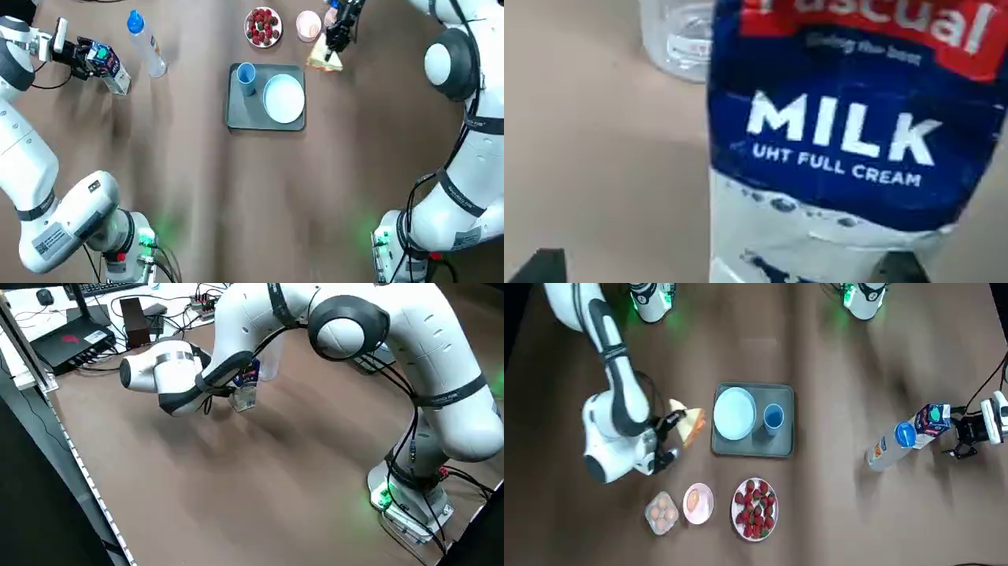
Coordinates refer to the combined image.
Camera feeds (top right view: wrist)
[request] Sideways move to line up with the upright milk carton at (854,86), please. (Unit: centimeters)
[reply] Right 3.0 centimeters.
